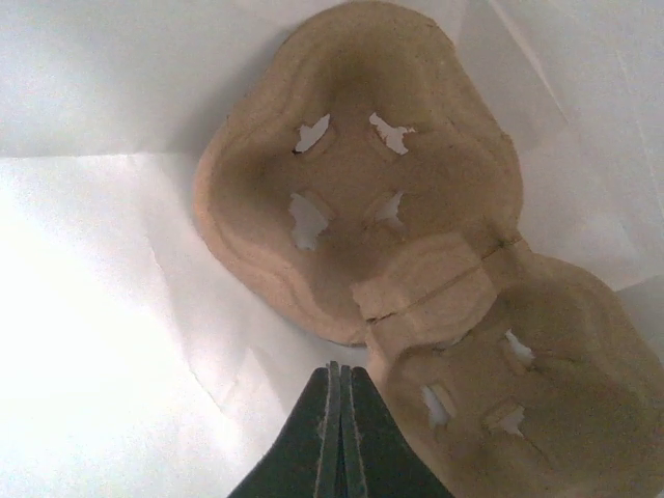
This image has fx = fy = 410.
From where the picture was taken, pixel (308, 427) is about 6.5 centimetres away.
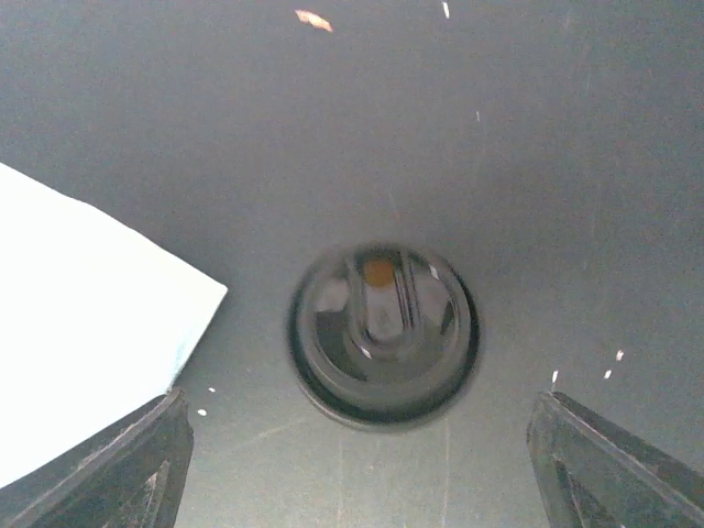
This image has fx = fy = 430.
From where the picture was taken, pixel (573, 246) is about 29.0 centimetres away.
